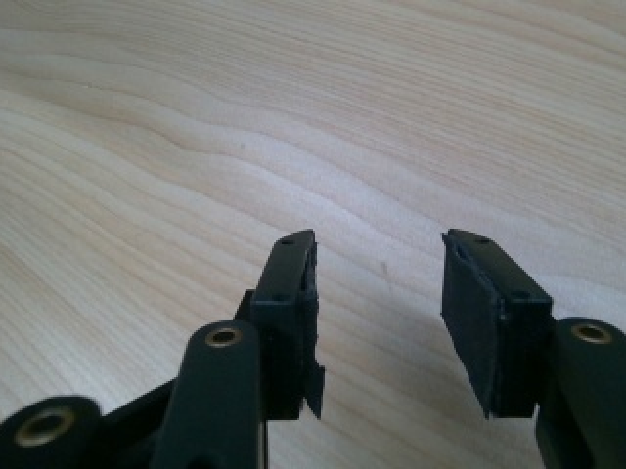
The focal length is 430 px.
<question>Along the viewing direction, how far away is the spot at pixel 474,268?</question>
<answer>approximately 8.0 cm</answer>
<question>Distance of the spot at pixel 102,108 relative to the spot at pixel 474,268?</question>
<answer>approximately 18.2 cm</answer>
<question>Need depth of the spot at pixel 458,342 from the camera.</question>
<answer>approximately 9.0 cm</answer>
